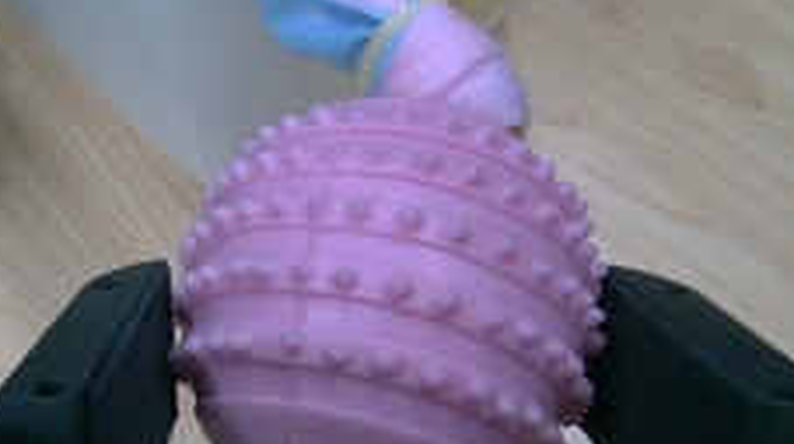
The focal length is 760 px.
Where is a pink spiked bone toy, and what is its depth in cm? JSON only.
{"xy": [386, 295], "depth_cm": 7.8}
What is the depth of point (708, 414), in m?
0.08
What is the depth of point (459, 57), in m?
0.09
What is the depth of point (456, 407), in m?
0.08
